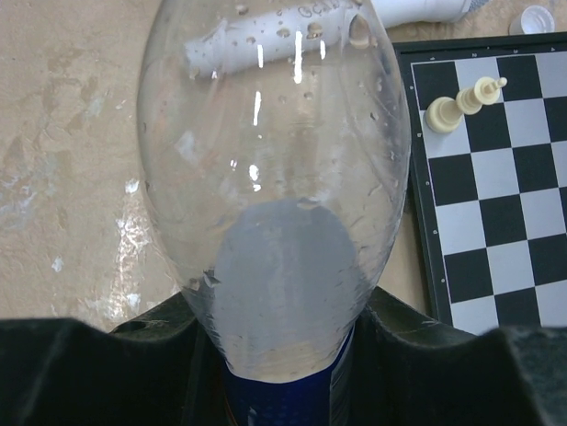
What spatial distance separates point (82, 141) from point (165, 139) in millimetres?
55

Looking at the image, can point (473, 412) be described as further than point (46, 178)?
No

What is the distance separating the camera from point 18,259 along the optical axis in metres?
0.237

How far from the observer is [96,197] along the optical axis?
246mm

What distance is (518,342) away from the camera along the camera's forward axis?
0.105 feet

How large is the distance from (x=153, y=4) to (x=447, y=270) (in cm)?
28.4

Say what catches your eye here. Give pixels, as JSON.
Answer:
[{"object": "small clear bottle", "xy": [274, 155]}]

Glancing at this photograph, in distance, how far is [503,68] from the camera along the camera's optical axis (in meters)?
0.273

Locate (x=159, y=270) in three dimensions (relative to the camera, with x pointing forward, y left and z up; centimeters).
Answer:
(24.9, 8.5, -3.9)

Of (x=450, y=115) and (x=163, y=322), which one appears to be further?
(x=450, y=115)

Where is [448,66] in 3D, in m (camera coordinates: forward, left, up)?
(0.266, -0.123, 0.109)

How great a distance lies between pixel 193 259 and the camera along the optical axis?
0.254 metres

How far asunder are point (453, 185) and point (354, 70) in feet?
0.390

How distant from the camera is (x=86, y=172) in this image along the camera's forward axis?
0.246m

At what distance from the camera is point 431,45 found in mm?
265

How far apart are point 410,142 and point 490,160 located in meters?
0.064

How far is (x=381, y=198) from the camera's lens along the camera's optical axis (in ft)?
0.937

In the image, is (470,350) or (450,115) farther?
(450,115)
